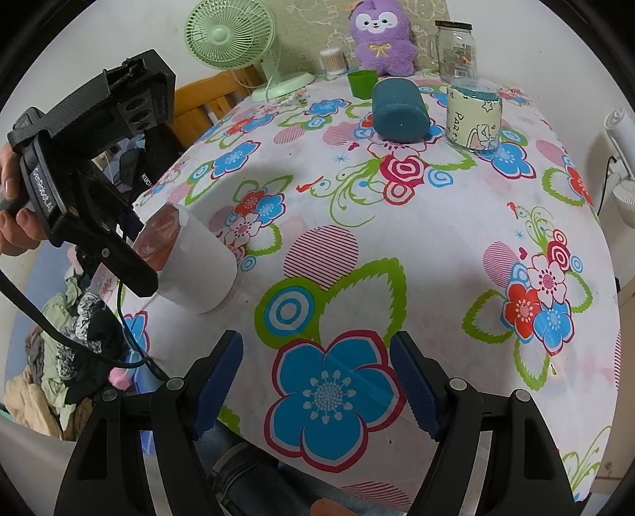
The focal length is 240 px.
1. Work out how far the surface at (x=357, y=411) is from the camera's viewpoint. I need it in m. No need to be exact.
Maybe 0.12 m.
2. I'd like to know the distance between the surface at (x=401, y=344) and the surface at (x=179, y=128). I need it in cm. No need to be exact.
I'd say 115 cm.
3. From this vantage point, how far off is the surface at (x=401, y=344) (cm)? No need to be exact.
It's roughly 10 cm from the lens.
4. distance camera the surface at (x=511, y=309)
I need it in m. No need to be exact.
0.12 m, roughly.
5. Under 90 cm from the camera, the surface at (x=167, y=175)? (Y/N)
Y
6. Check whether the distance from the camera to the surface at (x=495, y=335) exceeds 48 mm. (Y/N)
Y
